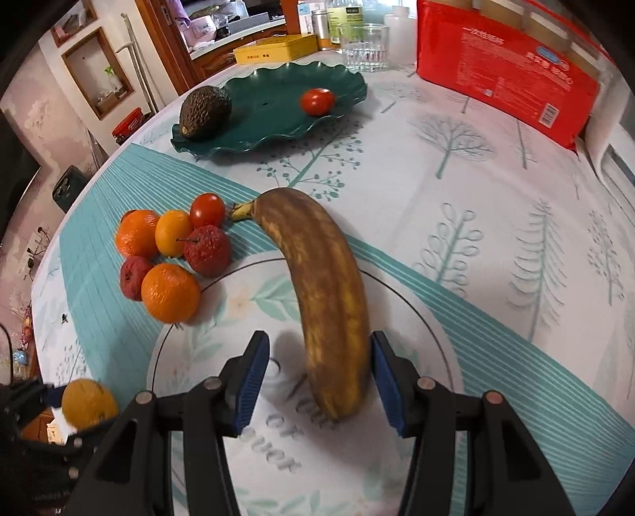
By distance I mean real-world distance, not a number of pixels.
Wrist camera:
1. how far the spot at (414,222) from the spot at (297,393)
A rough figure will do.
Approx. 0.13m
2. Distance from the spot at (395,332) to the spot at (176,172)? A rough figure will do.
Approx. 0.26m
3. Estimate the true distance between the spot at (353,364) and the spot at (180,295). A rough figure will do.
Approx. 0.10m
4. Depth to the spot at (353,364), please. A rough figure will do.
Approx. 0.10m
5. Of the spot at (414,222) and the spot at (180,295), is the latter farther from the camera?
Nope
